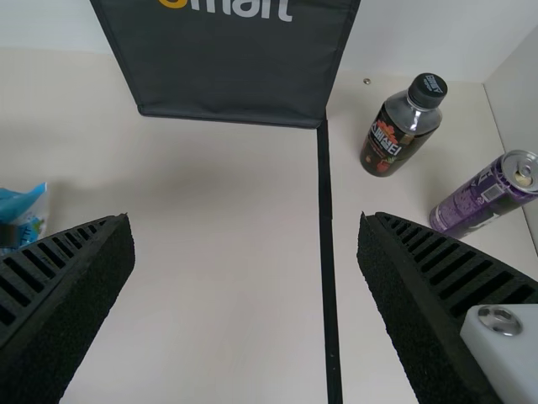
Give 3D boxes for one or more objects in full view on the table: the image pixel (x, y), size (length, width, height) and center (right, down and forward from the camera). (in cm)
- dark plastic bottle: [407, 119], [6.4, 5.4, 16.5], [17.5, -8.9, 44.6] cm

